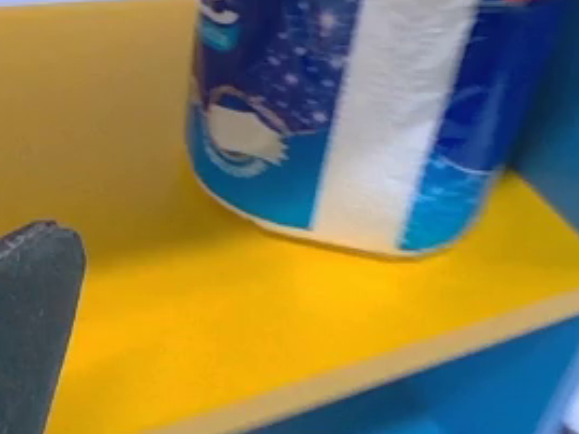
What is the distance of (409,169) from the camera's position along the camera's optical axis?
26.2 cm

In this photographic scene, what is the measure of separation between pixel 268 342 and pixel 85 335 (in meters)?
0.047

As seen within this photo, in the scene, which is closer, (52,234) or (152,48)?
(52,234)

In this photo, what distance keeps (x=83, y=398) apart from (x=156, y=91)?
0.436 feet

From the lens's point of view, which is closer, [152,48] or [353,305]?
[353,305]

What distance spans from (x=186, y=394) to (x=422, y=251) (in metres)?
0.087

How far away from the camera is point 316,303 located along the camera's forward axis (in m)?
0.266

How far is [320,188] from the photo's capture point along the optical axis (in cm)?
26.7

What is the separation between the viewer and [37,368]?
13.8 centimetres

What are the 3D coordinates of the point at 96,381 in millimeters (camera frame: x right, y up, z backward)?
(-45, -39, -233)

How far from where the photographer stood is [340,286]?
0.895 feet

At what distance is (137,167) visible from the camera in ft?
0.972

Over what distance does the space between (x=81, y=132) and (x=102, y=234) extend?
4.7 centimetres

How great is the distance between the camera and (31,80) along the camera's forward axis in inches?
12.61

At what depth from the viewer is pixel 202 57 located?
27.1cm

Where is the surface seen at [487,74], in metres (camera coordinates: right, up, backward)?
(0.054, 0.039, -0.247)

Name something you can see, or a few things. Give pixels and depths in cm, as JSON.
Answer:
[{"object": "blue-and-white roll", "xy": [376, 96], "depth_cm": 24.5}]
